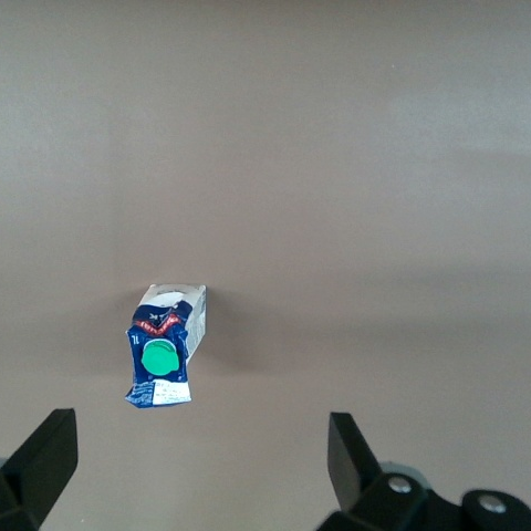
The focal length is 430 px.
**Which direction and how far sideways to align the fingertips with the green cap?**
I'd say 5.7 cm left.

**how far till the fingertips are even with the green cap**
Roughly 23.0 cm.

